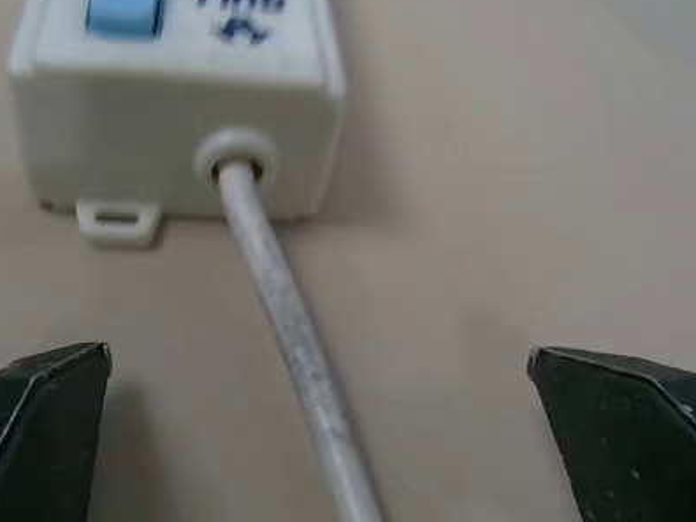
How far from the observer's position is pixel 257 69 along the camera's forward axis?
0.124 m

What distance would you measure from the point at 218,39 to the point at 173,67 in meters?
0.012

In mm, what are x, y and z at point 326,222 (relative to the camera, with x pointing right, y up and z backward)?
(-5, 8, -152)

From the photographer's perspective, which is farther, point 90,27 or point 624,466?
point 90,27

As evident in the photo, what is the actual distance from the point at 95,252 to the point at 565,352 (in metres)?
0.090

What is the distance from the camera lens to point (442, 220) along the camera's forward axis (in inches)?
6.37

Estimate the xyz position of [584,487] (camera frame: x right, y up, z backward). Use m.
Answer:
(0.030, -0.029, -0.092)

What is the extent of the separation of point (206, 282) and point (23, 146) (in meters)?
0.043

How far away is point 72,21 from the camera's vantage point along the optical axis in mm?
122

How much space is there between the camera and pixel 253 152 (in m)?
0.130

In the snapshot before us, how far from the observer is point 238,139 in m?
0.128

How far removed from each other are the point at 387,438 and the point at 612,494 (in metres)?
0.044

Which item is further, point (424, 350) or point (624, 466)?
point (424, 350)

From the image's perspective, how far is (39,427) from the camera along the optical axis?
0.069 m

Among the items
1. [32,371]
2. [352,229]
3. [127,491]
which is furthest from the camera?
[352,229]

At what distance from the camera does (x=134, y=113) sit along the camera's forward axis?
122 millimetres

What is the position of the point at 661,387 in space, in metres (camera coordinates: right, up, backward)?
(0.033, -0.014, -0.078)

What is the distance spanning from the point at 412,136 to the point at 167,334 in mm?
84

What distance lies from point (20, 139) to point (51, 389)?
0.068 meters

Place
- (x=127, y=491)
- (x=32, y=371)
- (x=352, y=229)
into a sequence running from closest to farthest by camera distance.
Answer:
(x=32, y=371), (x=127, y=491), (x=352, y=229)

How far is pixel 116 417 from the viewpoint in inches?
4.44

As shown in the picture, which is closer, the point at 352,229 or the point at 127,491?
the point at 127,491

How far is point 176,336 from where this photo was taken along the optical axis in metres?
0.127
